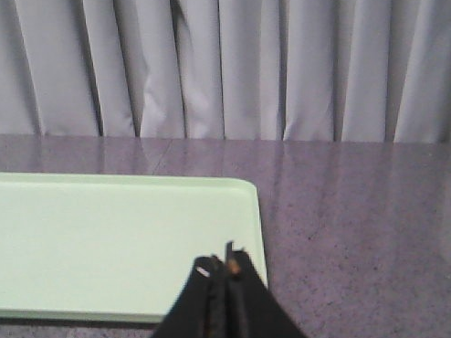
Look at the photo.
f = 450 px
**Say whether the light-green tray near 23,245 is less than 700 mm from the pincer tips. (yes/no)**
yes

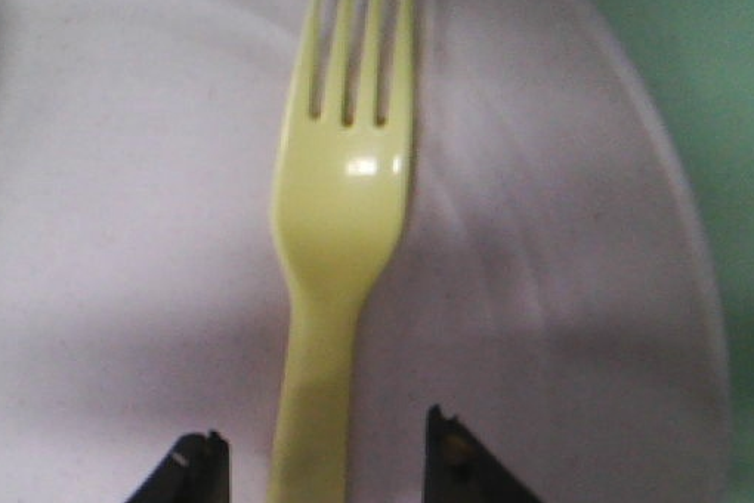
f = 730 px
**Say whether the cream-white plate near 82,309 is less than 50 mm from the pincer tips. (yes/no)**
no

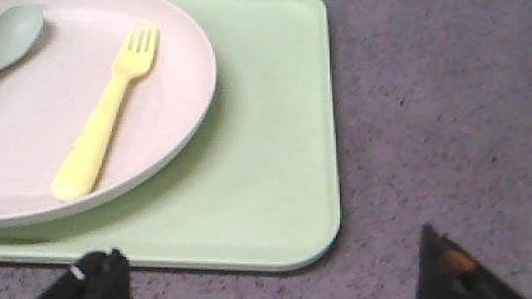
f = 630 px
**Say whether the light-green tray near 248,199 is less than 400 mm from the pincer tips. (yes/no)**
yes

